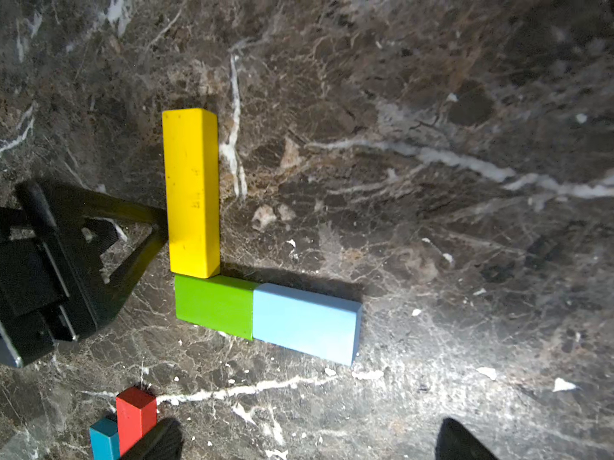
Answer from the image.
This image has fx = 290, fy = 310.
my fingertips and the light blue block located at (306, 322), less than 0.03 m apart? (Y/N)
N
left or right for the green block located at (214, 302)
left
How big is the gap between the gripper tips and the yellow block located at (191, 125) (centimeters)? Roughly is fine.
15 cm
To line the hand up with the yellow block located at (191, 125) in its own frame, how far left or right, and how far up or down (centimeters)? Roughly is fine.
7 cm to the left; 8 cm up
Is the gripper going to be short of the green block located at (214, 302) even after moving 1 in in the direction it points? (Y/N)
Y
